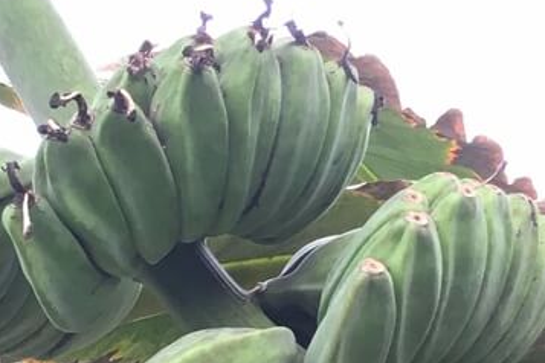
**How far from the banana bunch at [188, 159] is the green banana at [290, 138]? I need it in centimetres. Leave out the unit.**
9.8

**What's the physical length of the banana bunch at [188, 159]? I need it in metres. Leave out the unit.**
0.267

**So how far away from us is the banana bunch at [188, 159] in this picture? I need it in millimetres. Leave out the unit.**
1114

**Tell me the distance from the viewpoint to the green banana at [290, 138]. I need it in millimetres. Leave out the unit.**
1177

